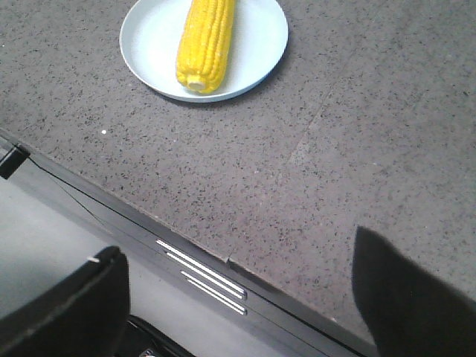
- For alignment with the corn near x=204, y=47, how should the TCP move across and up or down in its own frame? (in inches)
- 1.4 inches to the left and 2.2 inches up.
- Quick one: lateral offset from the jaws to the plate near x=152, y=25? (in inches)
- 4.0 inches to the left.
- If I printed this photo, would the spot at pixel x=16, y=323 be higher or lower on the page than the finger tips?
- Lower.
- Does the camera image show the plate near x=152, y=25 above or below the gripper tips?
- Above.
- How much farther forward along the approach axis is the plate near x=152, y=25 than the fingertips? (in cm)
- Approximately 36.4 centimeters.
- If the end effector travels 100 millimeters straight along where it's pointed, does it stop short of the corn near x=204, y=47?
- Yes.
